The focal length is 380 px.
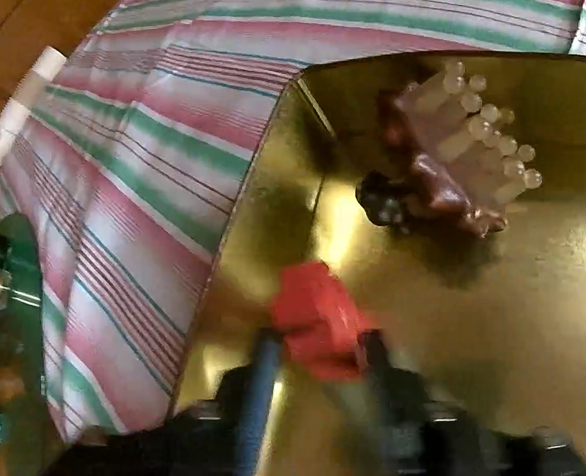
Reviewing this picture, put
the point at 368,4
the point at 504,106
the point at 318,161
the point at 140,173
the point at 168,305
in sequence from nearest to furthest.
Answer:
the point at 504,106
the point at 318,161
the point at 168,305
the point at 368,4
the point at 140,173

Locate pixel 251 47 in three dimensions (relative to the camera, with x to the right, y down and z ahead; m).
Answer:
(-0.034, -0.149, 0.267)

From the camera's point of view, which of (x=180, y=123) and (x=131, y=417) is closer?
(x=131, y=417)

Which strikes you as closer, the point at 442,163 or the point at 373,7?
the point at 442,163

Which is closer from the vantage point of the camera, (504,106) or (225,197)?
(504,106)

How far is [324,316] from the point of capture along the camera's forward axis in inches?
4.66

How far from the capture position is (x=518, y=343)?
120 mm

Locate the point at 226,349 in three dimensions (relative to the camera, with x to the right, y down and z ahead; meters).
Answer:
(-0.025, 0.041, 0.134)

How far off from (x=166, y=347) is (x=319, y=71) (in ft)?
0.53

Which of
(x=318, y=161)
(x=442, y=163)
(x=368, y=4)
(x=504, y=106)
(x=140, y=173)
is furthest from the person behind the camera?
(x=140, y=173)

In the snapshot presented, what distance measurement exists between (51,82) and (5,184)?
0.744 feet

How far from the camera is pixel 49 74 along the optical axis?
564 mm

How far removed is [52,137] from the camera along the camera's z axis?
0.42 meters

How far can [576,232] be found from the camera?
0.12 metres

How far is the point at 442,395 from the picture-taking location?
0.13m

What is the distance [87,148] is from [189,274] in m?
0.23

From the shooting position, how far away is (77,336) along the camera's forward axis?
22.5 centimetres

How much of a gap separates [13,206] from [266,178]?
46.1cm

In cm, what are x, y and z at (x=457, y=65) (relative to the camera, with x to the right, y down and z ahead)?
(5.4, -5.8, 10.8)

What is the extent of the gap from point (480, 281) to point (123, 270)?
21.5 centimetres

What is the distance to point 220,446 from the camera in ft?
0.24

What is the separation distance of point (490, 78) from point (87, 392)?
0.28 metres

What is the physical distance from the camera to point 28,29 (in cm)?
54.5
